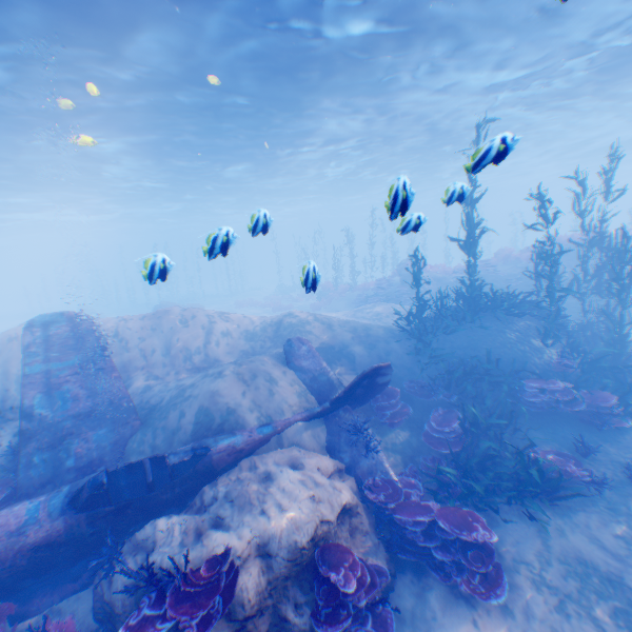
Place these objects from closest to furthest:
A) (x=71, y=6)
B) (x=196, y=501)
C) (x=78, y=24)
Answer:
(x=196, y=501)
(x=71, y=6)
(x=78, y=24)

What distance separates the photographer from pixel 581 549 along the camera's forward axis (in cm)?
677

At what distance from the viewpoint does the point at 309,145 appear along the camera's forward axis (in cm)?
2478

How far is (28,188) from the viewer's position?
27.8m

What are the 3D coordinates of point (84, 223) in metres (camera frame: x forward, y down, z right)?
(50.93, -14.23, -35.67)

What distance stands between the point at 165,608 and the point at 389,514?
4.33 metres

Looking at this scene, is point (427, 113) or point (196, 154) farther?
point (196, 154)

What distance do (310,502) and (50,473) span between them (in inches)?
243

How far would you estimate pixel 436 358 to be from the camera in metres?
11.0

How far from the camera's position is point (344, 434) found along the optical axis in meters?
8.55

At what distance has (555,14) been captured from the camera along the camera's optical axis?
12.4 meters

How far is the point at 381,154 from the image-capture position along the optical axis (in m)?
29.4

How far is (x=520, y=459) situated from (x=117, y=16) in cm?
1649

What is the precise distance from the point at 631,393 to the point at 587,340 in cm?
251

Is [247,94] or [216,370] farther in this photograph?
[247,94]

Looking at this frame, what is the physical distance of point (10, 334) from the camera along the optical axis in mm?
12157

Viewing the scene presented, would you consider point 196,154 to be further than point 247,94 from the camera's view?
Yes

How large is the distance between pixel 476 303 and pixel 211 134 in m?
18.2

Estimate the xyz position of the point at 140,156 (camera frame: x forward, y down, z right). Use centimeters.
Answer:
(2300, -1113, -1224)

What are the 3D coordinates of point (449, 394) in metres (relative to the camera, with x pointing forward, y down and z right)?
(10.57, 2.42, 4.11)

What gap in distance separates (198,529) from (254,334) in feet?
25.7

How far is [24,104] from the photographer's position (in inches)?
572

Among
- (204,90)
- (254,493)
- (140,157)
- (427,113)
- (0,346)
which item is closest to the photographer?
(254,493)
